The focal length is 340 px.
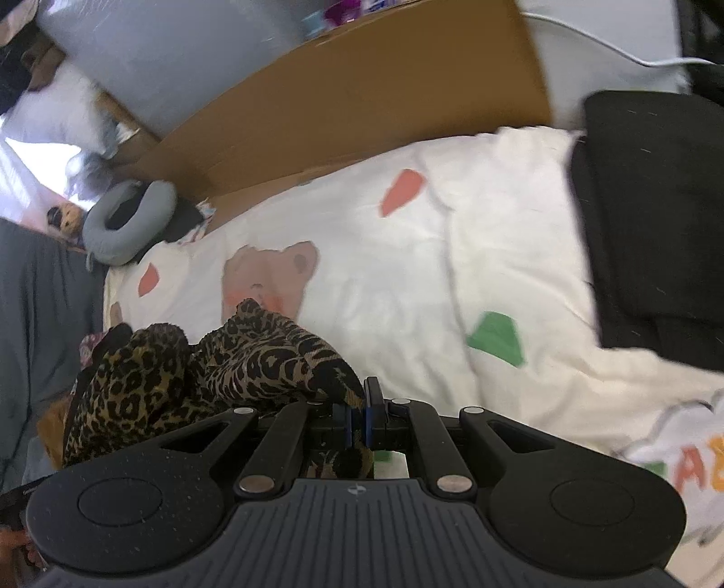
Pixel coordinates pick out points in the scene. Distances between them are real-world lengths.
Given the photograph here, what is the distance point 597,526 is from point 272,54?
623 millimetres

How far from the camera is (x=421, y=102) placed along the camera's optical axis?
36.7 cm

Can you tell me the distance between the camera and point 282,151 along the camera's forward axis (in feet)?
1.844

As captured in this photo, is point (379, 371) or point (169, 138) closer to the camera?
point (379, 371)

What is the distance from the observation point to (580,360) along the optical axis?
21.2 centimetres

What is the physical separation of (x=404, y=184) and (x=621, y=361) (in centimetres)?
32.2

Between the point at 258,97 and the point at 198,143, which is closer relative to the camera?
the point at 258,97

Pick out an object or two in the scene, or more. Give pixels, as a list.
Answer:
- black cushion (656, 216)

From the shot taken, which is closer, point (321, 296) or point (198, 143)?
point (321, 296)

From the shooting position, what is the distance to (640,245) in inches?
7.84

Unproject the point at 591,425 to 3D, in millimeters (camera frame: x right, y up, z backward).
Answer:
(163, -83, -187)

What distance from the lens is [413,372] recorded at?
28.7cm

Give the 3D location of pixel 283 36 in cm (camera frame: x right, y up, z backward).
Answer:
(-12.5, 43.9, -40.2)

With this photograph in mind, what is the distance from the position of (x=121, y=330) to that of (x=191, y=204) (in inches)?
13.55

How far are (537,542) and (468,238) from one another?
0.307 meters

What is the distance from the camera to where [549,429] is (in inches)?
7.99

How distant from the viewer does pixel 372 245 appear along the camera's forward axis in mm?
390

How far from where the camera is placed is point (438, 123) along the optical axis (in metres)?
0.392
